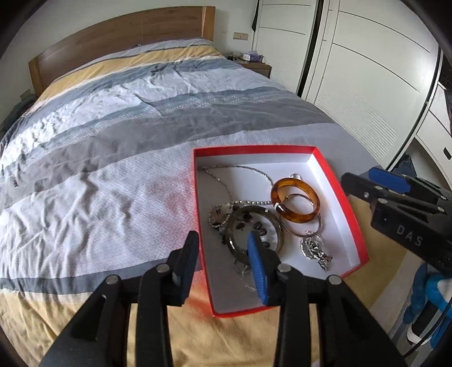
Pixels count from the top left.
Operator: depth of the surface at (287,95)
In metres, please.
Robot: 0.51 m
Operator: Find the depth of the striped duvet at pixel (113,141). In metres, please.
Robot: 0.30 m
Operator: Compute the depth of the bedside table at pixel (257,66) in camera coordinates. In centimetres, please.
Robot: 131 cm
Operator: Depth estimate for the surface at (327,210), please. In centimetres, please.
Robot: 23 cm
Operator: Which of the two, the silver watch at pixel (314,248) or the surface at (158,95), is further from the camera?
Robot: The surface at (158,95)
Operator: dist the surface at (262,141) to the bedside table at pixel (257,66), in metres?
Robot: 1.48 m
